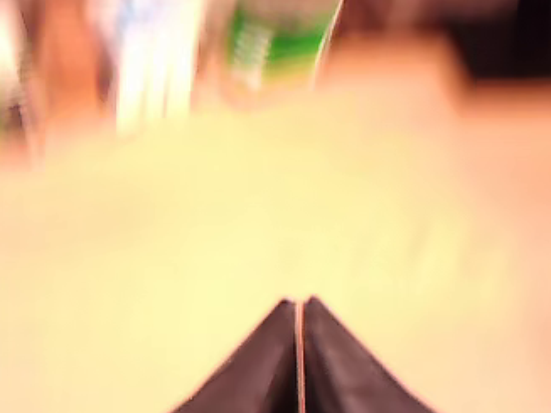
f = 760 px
- If you measured straight from the surface at (101, 51) to the surface at (545, 157) with a ruler, what would you get, in centimeters?
= 28.3
- If I'm looking through this camera, how far away is the surface at (0, 250), in centimeters?
= 37.1
- What's the distance between the surface at (160, 368) and the surface at (0, 250), in centimeters?
= 11.6
- how much behind the surface at (545, 157) is the surface at (476, 73)
Measure in centimeters.
= 7.9
- Tell me the distance between the surface at (509, 29) and the surface at (435, 344). Measure in centimeters.
= 32.2
- distance camera the surface at (160, 368)
Measure in centimeters.
= 30.8
- Is it the surface at (509, 29) or the surface at (435, 344) that's closer to the camera?
= surface at (435, 344)
